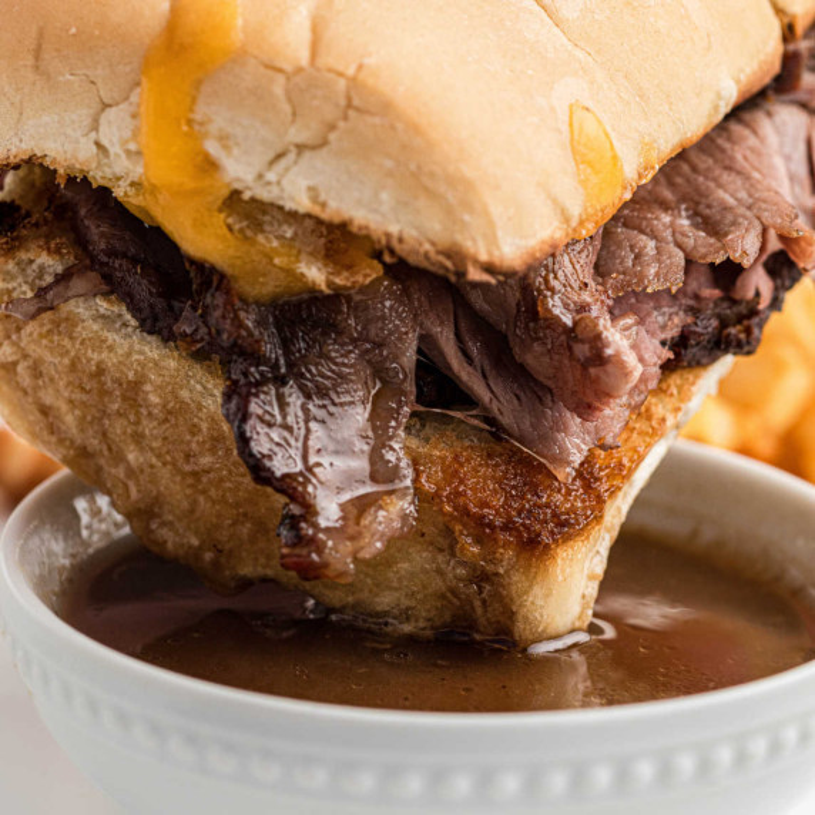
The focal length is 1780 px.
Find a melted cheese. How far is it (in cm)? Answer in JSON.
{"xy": [594, 160], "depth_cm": 24.7}
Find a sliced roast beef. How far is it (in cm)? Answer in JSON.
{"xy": [322, 415], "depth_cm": 24.1}
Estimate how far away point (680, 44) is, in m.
0.28
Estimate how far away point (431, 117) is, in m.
0.23
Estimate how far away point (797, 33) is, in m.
0.33
